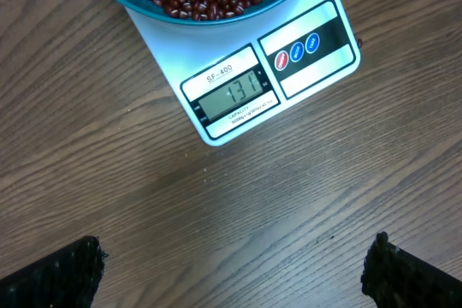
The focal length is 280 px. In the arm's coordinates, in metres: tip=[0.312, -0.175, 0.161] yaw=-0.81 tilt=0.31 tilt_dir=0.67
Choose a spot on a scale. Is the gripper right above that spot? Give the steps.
Scale: at (269, 73)
Spot straight below the gripper: (233, 164)
Gap right in the picture ≈ 0.029 m
Gap up in the picture ≈ 0.081 m
Picture right, in the arm's axes = (cos(yaw), sin(yaw)) = (cos(-0.81), sin(-0.81)) = (0.689, -0.724)
Picture up, in the arm's axes = (-sin(yaw), cos(yaw)) = (0.724, 0.689)
Move = gap right · picture right + gap up · picture up = 0.029 · (0.689, -0.724) + 0.081 · (0.724, 0.689) = (0.079, 0.035) m
New position = tip + move = (0.312, -0.175) + (0.079, 0.035) = (0.391, -0.140) m
Length of the move = √(0.079² + 0.035²) = 0.086 m
Lined up (within 0.02 m)? 0.086 ≥ 0.02, so no
